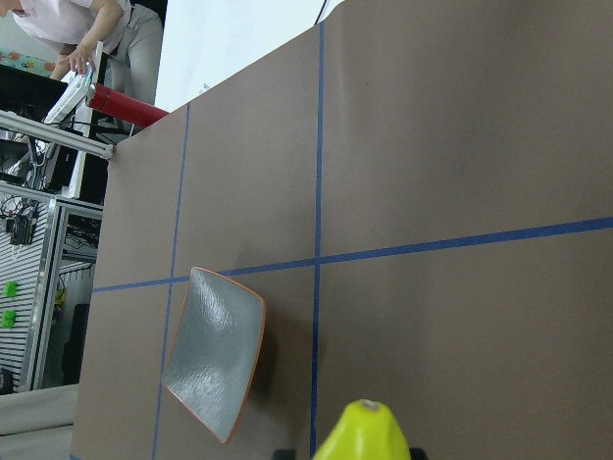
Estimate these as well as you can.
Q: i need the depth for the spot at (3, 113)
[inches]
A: The depth is 43.2 inches.
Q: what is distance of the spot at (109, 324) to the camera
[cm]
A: The camera is 108.5 centimetres from the spot at (109, 324).
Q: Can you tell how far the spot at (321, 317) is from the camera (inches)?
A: Around 24.6 inches.
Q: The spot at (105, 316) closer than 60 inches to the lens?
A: yep
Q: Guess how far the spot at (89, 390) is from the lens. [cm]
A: Its depth is about 109.4 centimetres.
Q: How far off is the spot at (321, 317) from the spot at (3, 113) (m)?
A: 0.979 metres
